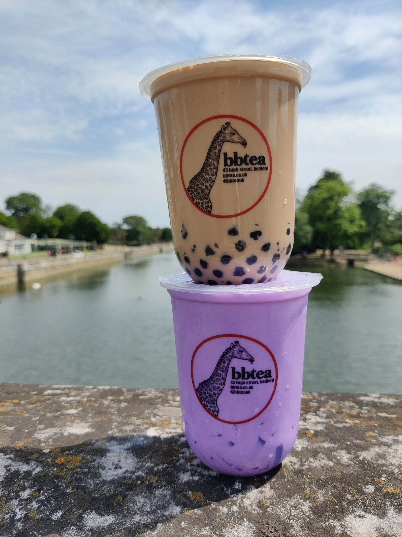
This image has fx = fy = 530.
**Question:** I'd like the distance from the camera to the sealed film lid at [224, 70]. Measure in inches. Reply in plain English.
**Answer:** In camera coordinates, the sealed film lid at [224, 70] has a depth of 11.3 in.

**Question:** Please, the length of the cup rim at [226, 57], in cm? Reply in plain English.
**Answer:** In the real world, the longest dimension of the cup rim at [226, 57] is about 9.1 cm.

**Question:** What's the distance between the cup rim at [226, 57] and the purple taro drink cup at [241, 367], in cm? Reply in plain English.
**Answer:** The estimated distance from the purple taro drink cup at [241, 367] to the cup rim at [226, 57] is 17.3 cm.

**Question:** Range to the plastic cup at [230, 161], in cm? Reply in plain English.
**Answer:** The range from the camera to the plastic cup at [230, 161] is 29.4 cm.

